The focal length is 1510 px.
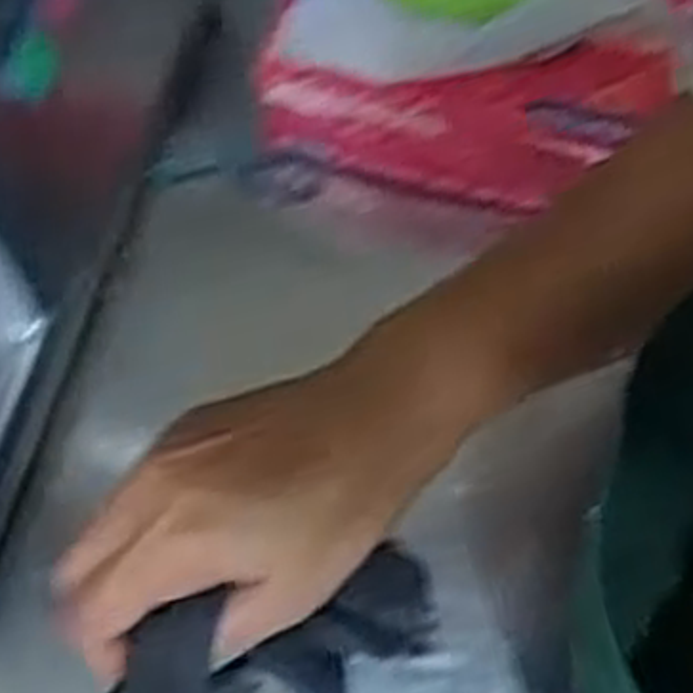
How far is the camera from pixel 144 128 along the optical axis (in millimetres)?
749

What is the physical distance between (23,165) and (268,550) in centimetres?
30.6

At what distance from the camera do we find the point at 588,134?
0.66m

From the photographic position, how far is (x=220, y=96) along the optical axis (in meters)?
0.76

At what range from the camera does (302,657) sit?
522 millimetres

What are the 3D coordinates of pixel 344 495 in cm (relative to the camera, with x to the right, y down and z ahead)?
(-0.1, 4.7, 48.5)

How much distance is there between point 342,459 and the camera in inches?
19.10

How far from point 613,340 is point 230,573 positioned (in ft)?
0.49

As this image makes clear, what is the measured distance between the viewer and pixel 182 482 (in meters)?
0.48

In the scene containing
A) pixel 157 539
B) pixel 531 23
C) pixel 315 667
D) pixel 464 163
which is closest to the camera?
pixel 157 539

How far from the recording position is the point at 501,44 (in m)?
0.63

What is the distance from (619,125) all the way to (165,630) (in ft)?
1.01

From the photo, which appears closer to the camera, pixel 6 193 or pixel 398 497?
pixel 398 497

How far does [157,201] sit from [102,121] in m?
0.05

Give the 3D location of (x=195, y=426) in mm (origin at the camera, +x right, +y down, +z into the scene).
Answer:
(-51, 27, 512)

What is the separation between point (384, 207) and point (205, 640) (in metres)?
0.32

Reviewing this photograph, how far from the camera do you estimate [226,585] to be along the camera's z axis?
484mm

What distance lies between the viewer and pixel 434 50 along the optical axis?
629mm

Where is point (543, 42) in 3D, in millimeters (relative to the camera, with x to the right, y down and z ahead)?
(83, -129, 635)

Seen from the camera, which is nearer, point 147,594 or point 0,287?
point 147,594

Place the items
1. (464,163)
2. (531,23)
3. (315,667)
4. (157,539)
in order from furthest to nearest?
(464,163), (531,23), (315,667), (157,539)

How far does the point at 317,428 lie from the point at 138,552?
0.227 feet

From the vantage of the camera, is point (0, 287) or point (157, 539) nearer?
point (157, 539)
